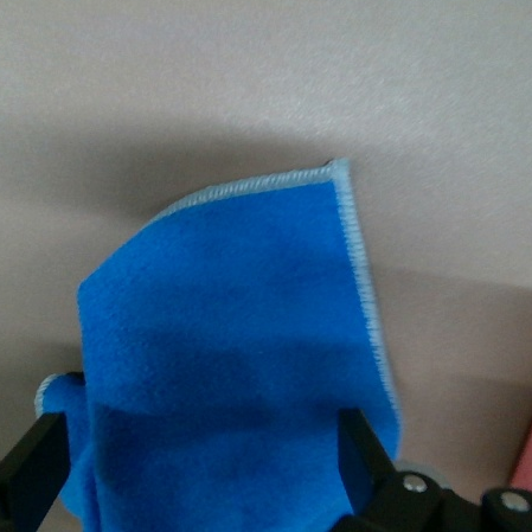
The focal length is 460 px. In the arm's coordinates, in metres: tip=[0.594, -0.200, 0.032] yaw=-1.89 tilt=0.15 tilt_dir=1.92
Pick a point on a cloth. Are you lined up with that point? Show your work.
Cloth: pixel (230, 324)
Where the gripper would land: (204, 416)
Gap right in the picture: about 0.008 m
Gap up in the picture: about 0.032 m
Picture right, in the arm's axes = (cos(yaw), sin(yaw)) = (cos(-1.89), sin(-1.89)) = (-0.314, -0.949)
Picture up, in the arm's axes = (-sin(yaw), cos(yaw)) = (0.949, -0.314)
Move = gap right * picture right + gap up * picture up = 0.008 * (-0.314, -0.949) + 0.032 * (0.949, -0.314) = (0.028, -0.018) m
Target = tip + move = (0.594, -0.200) + (0.028, -0.018) = (0.622, -0.218) m
Distance to move = sqrt(0.028^2 + (-0.018)^2) = 0.033 m
Lined up (within 0.02 m)? 0.033 >= 0.02, so no
